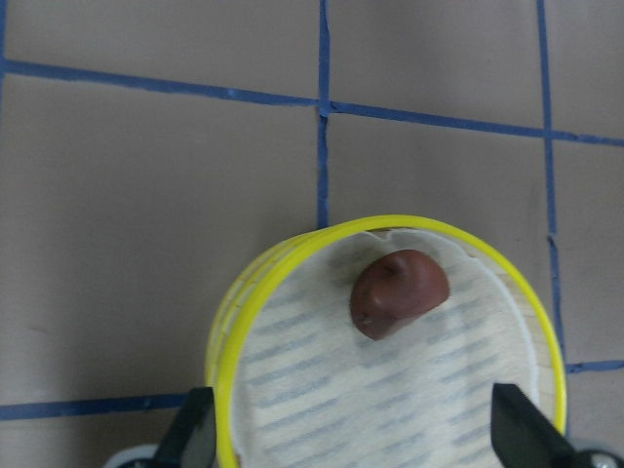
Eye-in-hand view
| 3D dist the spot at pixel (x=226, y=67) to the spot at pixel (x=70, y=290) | 208mm |
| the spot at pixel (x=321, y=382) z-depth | 279mm |
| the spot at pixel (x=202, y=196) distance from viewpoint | 354mm |
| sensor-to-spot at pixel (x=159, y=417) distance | 333mm |
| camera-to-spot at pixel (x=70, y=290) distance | 323mm |
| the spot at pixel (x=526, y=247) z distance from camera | 439mm |
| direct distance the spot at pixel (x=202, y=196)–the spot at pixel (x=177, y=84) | 90mm |
